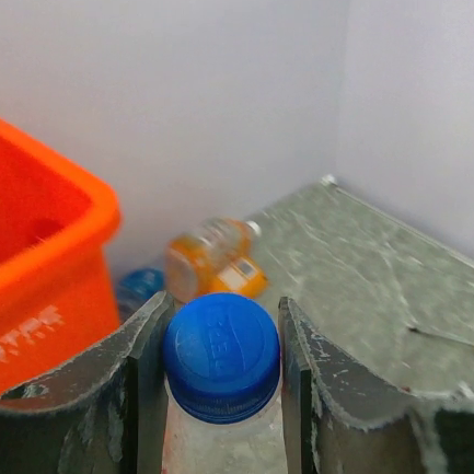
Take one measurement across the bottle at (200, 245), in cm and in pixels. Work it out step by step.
Actual size ≈ 7.8 cm
Edge pixels: (187, 233), (223, 268)
Apparent size = √((223 - 187)² + (268 - 233)²) = 50 px
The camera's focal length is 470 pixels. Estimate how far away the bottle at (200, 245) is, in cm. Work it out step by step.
Distance = focal length × actual size / apparent size = 470 × 7.8 / 50 = 73.3 cm
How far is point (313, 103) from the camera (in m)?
0.923
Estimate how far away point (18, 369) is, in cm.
36.1
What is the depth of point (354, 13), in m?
0.855
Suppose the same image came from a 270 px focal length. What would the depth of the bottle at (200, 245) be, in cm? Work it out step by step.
Distance = focal length × actual size / apparent size = 270 × 7.8 / 50 = 42.1 cm
